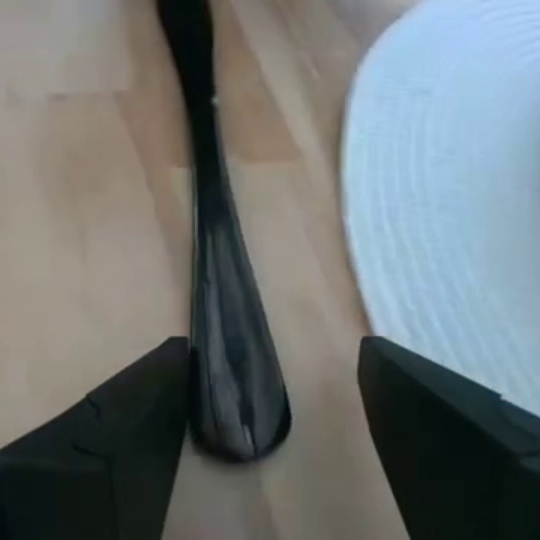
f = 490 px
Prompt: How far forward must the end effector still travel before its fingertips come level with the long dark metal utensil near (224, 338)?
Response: 7 millimeters

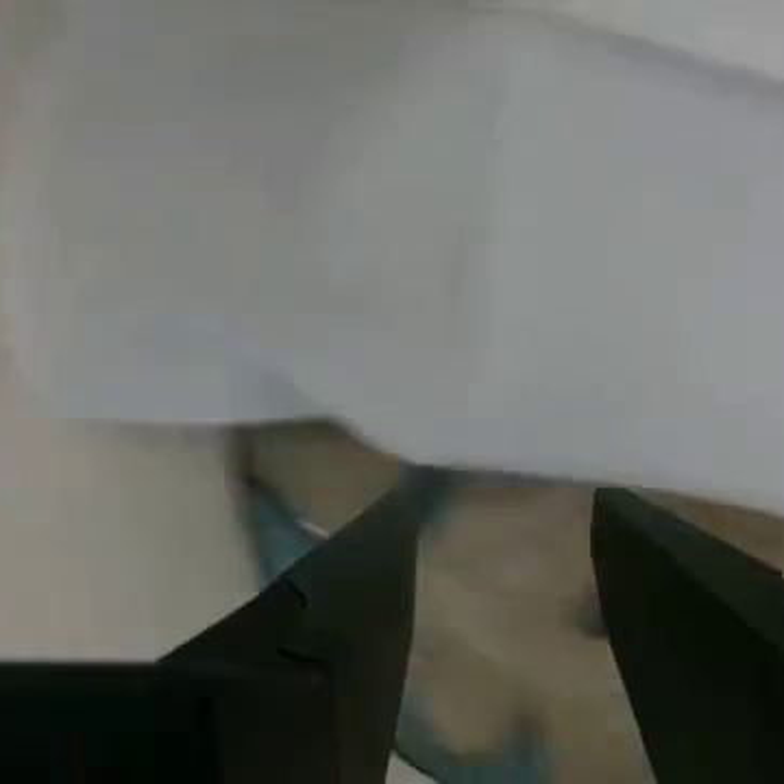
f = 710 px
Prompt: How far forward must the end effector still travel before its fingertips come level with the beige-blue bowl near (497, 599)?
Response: 65 millimeters

